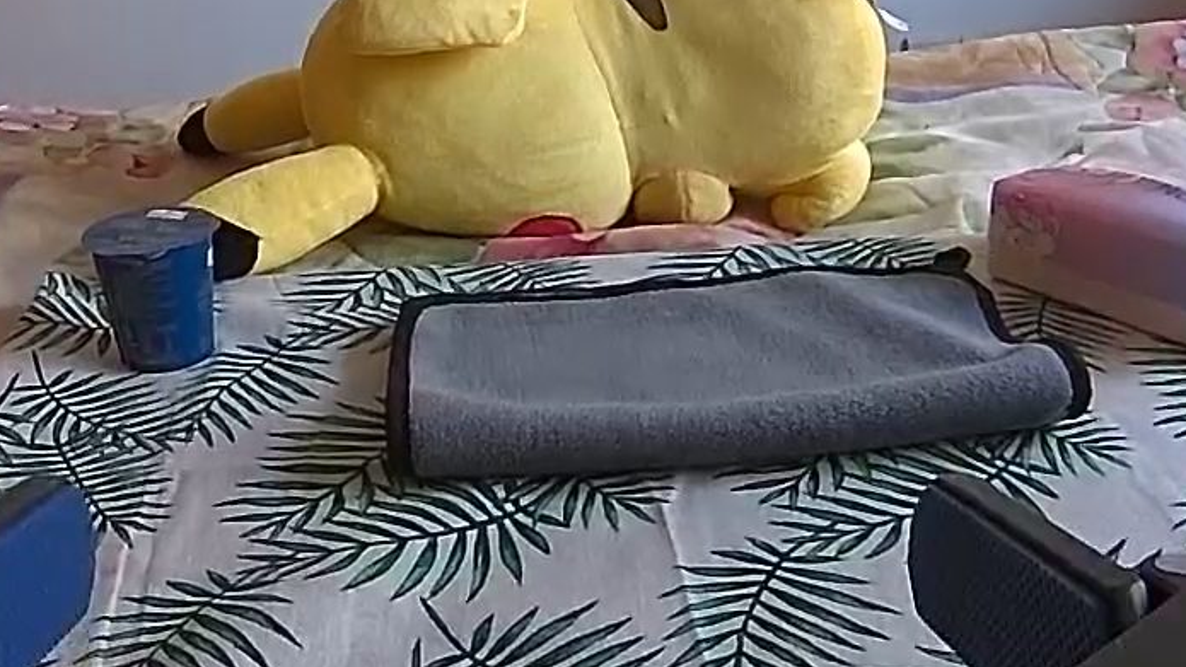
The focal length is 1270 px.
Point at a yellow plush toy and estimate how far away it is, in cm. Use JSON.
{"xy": [521, 53], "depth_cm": 78.0}
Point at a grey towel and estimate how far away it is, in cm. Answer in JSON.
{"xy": [806, 362], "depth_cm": 55.5}
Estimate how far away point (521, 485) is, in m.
0.488
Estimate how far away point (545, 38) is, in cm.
79.0
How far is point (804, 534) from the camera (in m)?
0.445
